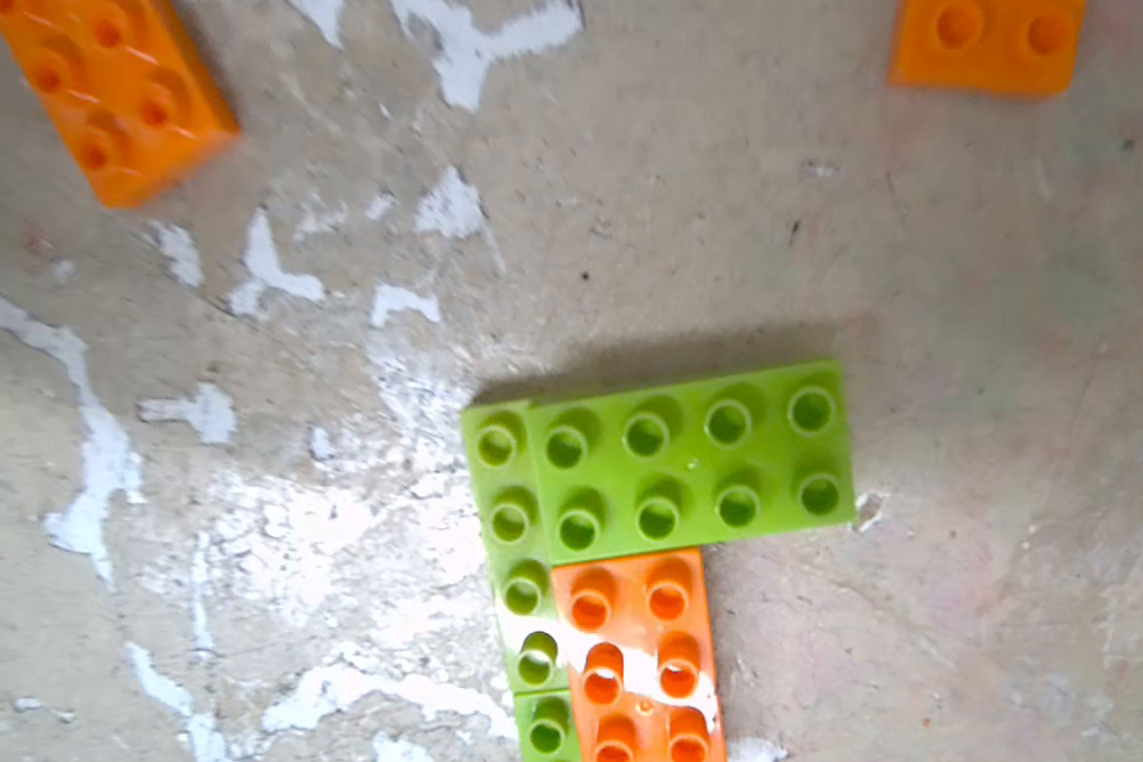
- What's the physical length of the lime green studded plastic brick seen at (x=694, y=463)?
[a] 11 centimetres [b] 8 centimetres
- b
